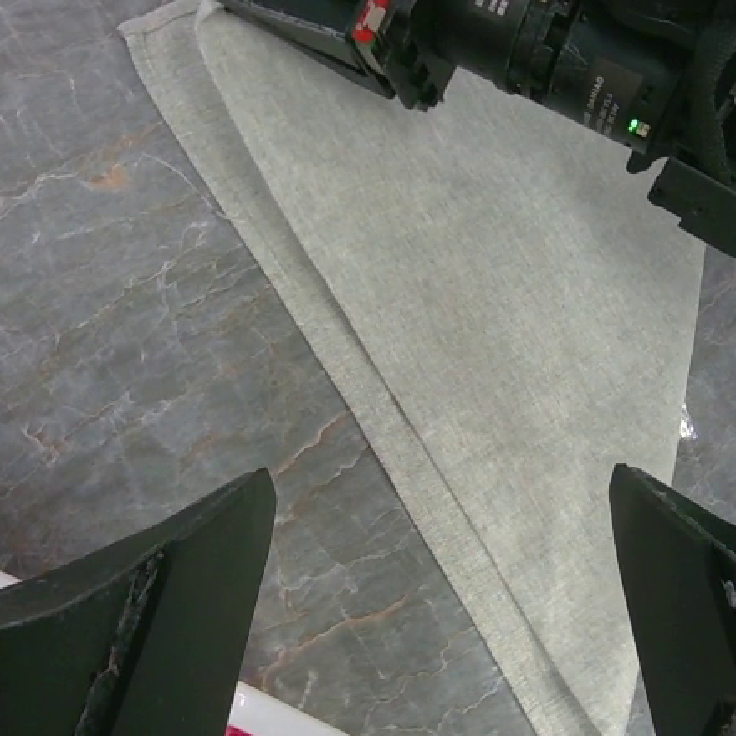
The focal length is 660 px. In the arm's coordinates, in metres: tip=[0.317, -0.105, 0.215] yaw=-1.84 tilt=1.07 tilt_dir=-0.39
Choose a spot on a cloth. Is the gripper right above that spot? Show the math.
Cloth: pixel (484, 283)
Spot straight below the gripper: (363, 507)
Offset right in the image ~ 0.066 m
Offset up in the image ~ 0.126 m
Image right, in the arm's axes = (cos(yaw), sin(yaw)) = (cos(-1.84), sin(-1.84)) = (-0.266, -0.964)
Image up, in the arm's axes = (-sin(yaw), cos(yaw)) = (0.964, -0.266)
Move = offset right * image right + offset up * image up = 0.066 * (-0.266, -0.964) + 0.126 * (0.964, -0.266) = (0.104, -0.097) m
Target = tip + move = (0.317, -0.105) + (0.104, -0.097) = (0.421, -0.202) m
Length of the move = sqrt(0.104**2 + (-0.097)**2) = 0.142 m
Lined up (within 0.02 m)? 0.142 >= 0.02, so no
